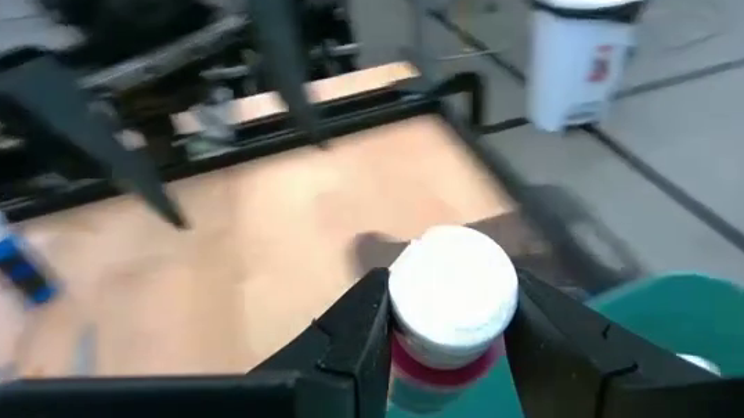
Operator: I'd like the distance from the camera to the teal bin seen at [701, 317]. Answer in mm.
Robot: about 270 mm
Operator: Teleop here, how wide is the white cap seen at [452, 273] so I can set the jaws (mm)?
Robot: about 27 mm
